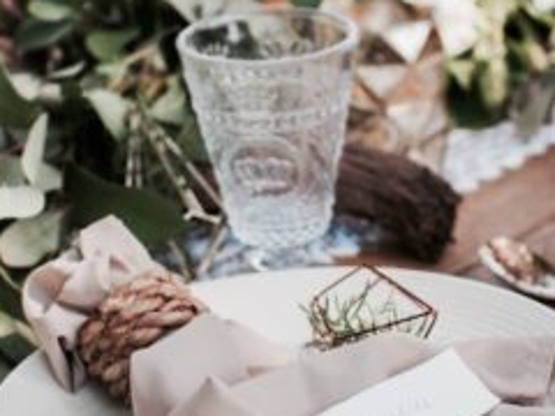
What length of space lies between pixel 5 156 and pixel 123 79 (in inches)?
5.4

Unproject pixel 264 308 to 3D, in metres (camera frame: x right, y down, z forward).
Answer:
(-0.01, 0.05, 0.99)

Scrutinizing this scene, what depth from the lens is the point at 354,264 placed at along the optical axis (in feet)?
3.60

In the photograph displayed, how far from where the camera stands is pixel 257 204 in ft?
3.45

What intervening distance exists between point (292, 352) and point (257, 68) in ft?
0.52

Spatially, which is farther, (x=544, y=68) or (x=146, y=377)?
(x=544, y=68)

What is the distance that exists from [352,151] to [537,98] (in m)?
0.20

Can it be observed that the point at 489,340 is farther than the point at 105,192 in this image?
No

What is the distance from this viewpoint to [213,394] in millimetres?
797

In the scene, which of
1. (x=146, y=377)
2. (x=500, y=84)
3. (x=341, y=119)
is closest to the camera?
(x=146, y=377)

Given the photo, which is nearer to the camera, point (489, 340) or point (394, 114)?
point (489, 340)

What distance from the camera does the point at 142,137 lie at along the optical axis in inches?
42.9

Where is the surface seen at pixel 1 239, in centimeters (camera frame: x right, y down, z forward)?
(-13, 1, 99)

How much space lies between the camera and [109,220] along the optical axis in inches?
37.1

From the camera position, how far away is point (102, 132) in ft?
3.60

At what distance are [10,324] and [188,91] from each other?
0.17 metres

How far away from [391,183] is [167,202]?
0.14 metres

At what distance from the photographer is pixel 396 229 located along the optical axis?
3.64ft

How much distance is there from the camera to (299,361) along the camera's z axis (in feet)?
2.77

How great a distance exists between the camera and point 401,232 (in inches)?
43.6

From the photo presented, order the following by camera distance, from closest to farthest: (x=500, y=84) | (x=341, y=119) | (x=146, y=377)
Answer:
(x=146, y=377)
(x=341, y=119)
(x=500, y=84)

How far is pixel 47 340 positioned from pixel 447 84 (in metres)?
0.45

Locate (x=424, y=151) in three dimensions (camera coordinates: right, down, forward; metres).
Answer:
(0.09, -0.03, 1.23)
